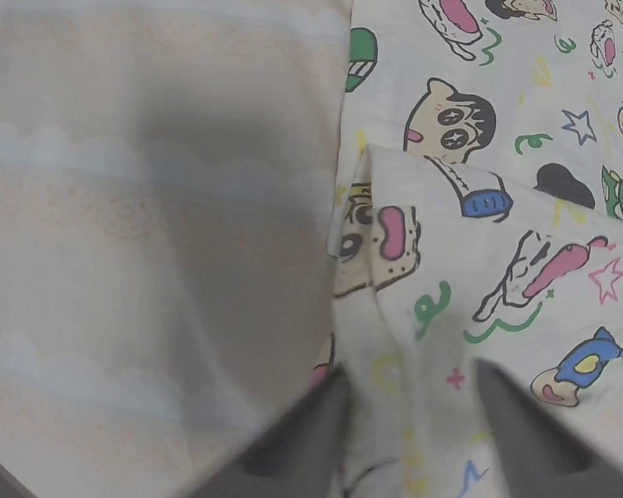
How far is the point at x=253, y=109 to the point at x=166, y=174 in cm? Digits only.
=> 3.9
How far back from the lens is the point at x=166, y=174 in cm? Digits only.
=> 11.3
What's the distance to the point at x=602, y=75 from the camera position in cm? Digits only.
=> 12.9
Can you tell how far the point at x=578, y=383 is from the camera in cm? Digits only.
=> 10.6
